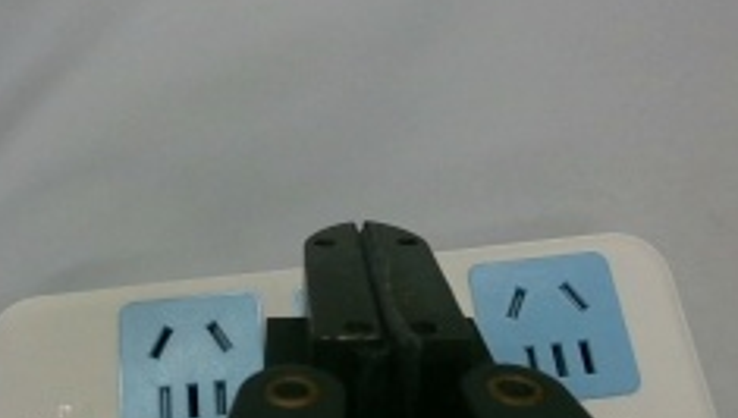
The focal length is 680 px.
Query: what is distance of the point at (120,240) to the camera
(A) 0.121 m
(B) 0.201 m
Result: (B)
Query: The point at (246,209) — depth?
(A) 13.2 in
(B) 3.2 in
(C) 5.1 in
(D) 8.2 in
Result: (D)
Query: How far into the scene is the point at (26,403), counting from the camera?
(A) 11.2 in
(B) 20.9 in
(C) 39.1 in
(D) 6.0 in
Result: (D)
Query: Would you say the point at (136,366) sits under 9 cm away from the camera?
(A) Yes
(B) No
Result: (B)
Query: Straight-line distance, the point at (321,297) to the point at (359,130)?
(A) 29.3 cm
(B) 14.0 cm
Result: (B)
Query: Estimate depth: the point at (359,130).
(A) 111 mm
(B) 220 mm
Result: (B)
